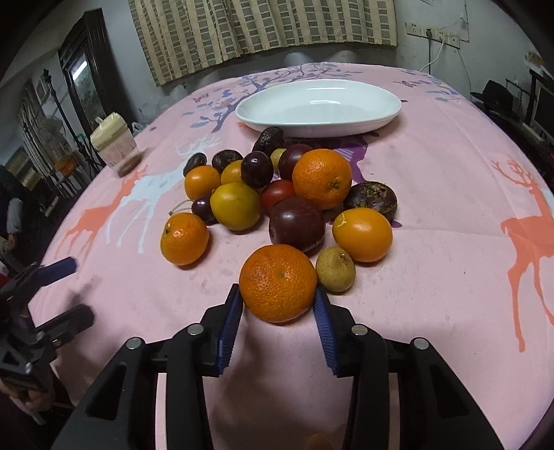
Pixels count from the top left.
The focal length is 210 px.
The depth offset of the empty white oval dish at pixel (319, 107) relative to the small green-yellow fruit at pixel (334, 269) is 19 centimetres.
As the crow flies, the empty white oval dish at pixel (319, 107) to the small green-yellow fruit at pixel (334, 269) is 30 centimetres.
The camera depth at the point at (113, 242) is 21 centimetres.
Measured from the camera, the point at (127, 134) is 30 centimetres away.
The camera's distance to the point at (347, 182) comes out to 14 centimetres.
The depth of the point at (295, 357) is 10 centimetres.
The camera sees the point at (137, 110) at a depth of 119 centimetres.
